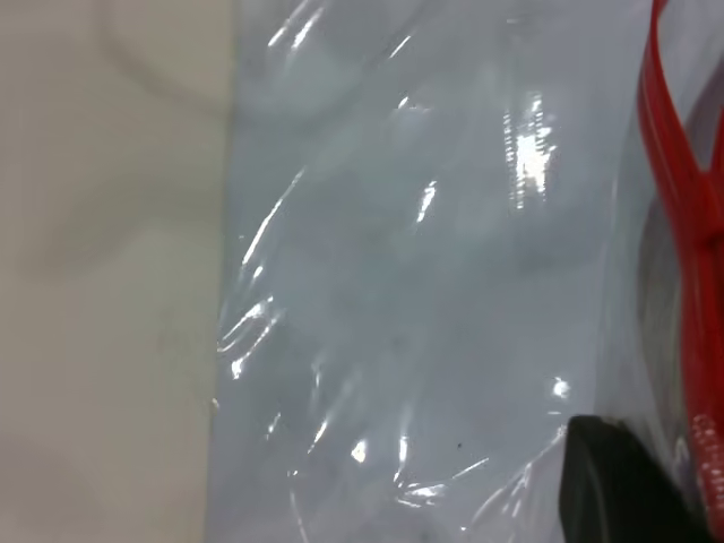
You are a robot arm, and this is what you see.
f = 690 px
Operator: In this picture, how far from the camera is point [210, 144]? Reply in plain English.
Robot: Looking through the camera, point [210, 144] is about 11.5 in away.
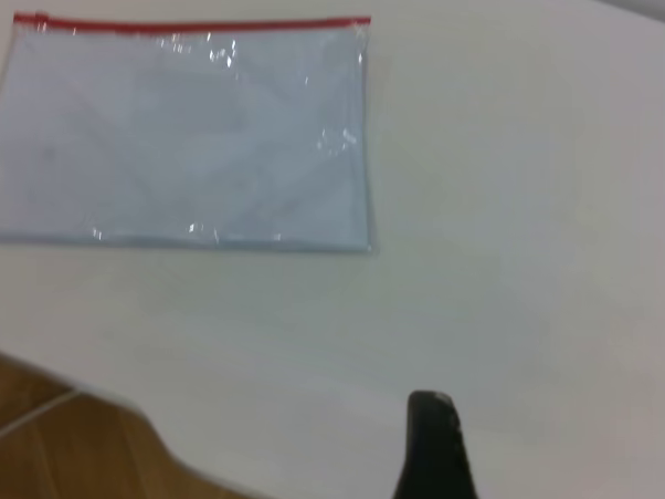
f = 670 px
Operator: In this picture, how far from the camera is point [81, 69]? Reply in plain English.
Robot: Looking through the camera, point [81, 69] is about 23.7 in away.
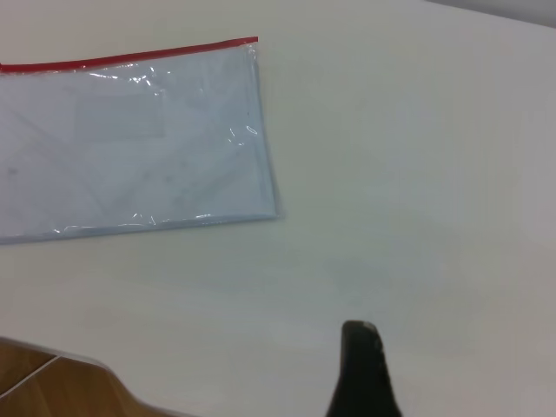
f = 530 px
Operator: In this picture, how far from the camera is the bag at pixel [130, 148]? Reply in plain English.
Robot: Looking through the camera, the bag at pixel [130, 148] is about 22.3 in away.
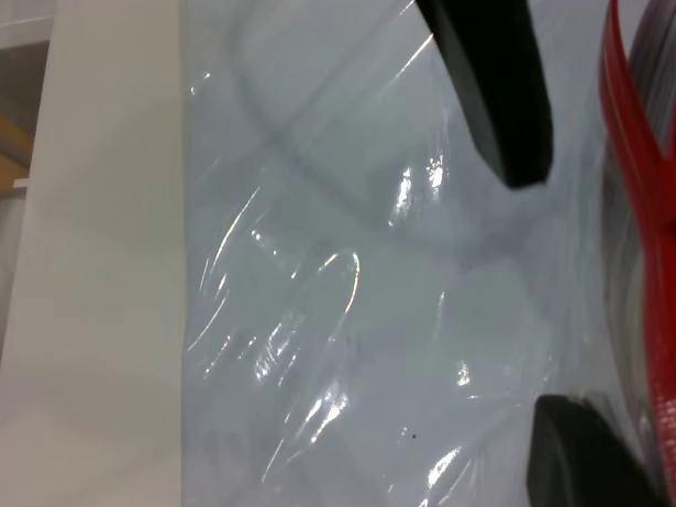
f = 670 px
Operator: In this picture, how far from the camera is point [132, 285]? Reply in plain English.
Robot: Looking through the camera, point [132, 285] is about 11.4 in away.
